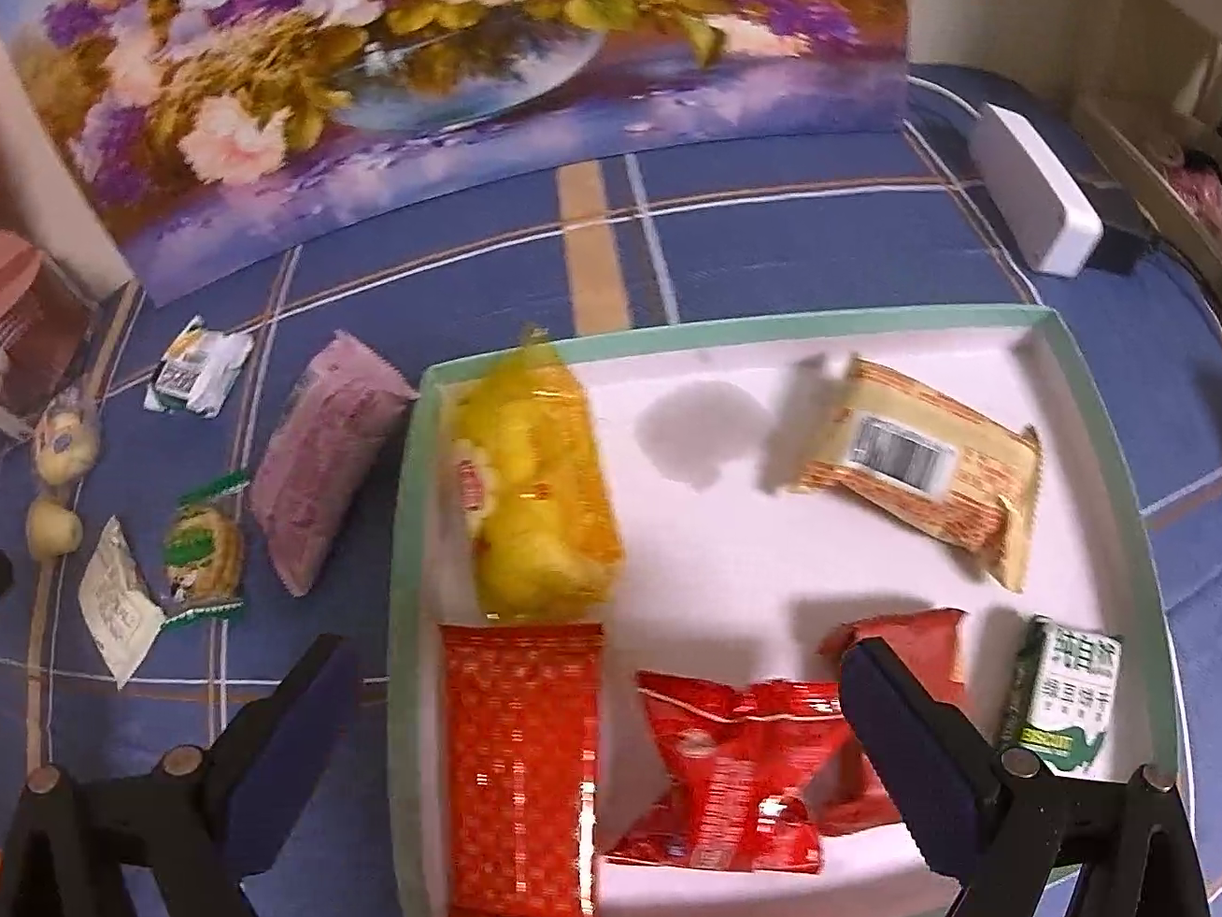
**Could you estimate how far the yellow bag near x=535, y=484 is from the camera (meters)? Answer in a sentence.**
The camera is separated from the yellow bag near x=535, y=484 by 0.185 m.

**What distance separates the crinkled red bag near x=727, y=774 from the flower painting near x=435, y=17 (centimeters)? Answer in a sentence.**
A straight line from the crinkled red bag near x=727, y=774 to the flower painting near x=435, y=17 would be 37.4 cm long.

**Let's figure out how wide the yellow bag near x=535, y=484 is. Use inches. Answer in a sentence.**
The true width of the yellow bag near x=535, y=484 is 1.6 in.

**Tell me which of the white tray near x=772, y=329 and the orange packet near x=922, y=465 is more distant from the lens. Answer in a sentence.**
Out of the white tray near x=772, y=329 and the orange packet near x=922, y=465, the one further from the camera is the white tray.

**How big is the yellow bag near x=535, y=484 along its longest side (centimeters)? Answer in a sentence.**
End to end, the yellow bag near x=535, y=484 spans about 10.0 cm.

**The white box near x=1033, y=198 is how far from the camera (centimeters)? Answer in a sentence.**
The camera sees the white box near x=1033, y=198 at a depth of 22.4 cm.

